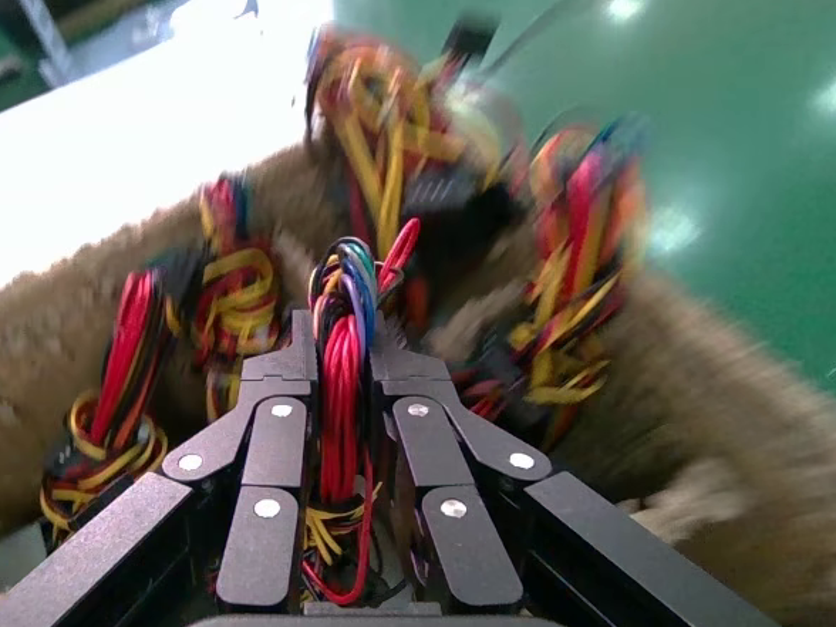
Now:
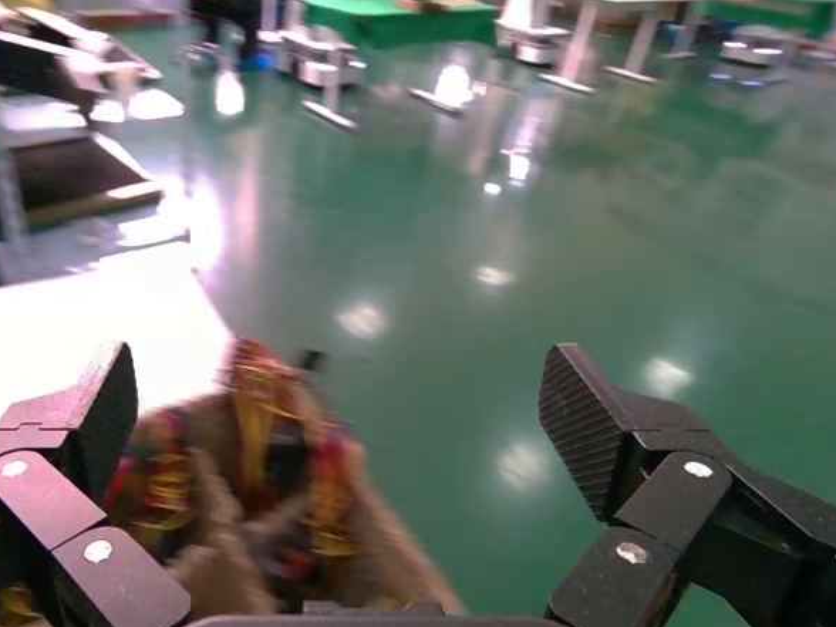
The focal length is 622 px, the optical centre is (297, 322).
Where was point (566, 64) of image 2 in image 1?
out of view
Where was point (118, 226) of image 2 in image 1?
[174, 11]
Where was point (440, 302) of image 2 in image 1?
[575, 33]
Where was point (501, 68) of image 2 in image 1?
out of view
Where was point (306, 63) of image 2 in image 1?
out of view
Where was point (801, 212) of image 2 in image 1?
out of view
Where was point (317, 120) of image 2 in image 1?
out of view
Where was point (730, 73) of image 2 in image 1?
out of view
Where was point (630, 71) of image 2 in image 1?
out of view
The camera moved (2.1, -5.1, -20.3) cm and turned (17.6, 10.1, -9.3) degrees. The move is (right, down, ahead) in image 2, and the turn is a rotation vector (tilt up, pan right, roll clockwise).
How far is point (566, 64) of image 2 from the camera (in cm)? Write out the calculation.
In image 1: out of view, so can't triangulate
Depth by eye: about 529.9 cm
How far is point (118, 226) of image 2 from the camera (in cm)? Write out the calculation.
In image 1: (174, 11)
Lens distortion: small
Without the rotation = (174, 11) rotated by (-17.6, -10.1, 9.3) degrees = (109, 193)
Shift in y = 193 - 226 = -33 px
Pixels from centre = 193 - 322 = -129 px
Depth = (focal length * move down - pixels from centre * move ahead) / shift = (622 * (-5.1) - (-129) * (-20.3)) / (-33) = (-3172.2 - 2618.7) / (-33) = -5790.9 / (-33) = 175.5 cm
